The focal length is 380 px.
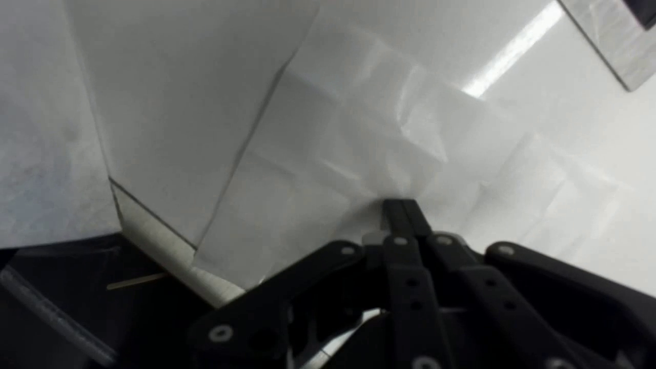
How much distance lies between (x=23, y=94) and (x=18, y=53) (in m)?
0.016

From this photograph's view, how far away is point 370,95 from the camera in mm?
158

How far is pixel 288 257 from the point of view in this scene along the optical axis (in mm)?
176

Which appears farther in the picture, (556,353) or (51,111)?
(51,111)

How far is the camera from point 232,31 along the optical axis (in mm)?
150

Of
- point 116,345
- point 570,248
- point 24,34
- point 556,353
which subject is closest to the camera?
point 556,353

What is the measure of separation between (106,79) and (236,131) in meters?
0.055

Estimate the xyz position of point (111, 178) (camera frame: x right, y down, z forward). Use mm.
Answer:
(-95, -3, 164)

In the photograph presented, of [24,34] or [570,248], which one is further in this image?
[570,248]

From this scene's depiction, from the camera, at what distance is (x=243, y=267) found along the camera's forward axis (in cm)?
17.7

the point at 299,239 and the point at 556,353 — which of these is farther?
the point at 299,239

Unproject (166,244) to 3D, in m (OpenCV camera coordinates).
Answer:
(-0.075, 0.027, 0.172)

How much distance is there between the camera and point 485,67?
0.156m

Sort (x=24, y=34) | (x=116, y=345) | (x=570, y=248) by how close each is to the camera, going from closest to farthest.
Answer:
(x=24, y=34)
(x=570, y=248)
(x=116, y=345)

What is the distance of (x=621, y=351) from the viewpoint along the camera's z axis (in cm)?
9.2

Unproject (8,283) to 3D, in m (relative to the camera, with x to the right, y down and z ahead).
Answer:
(-0.325, 0.098, 0.381)

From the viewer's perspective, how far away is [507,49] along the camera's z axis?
0.154 metres

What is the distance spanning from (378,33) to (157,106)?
9.6 cm

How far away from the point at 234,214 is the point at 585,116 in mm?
159

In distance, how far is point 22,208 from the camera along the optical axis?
16.6 centimetres

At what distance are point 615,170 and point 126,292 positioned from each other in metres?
0.478

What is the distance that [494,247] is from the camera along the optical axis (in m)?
0.122

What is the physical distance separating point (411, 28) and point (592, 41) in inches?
2.95
